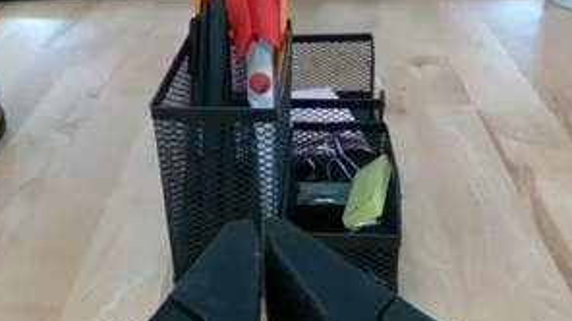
Q1. How far is point (178,294) from where the picture was taken? Tell me briefly.
A1. 3.0 inches from the camera.

Q2. What's the depth of point (449,37) in this frame? Answer in a sentence.
A2. Its depth is about 22.5 inches.

Q3. What's the depth of point (435,196) in this frame? Tell me briefly.
A3. 14.6 inches or so.

